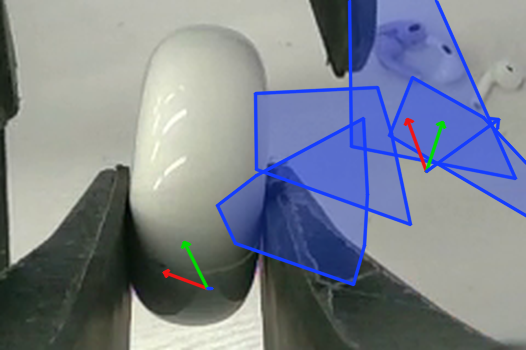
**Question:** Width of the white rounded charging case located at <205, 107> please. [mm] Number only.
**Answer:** 19

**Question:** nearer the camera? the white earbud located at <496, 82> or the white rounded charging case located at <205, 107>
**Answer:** white rounded charging case

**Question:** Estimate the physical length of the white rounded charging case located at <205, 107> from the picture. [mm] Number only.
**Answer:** 45

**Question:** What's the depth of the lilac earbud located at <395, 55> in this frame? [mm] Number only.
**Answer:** 467

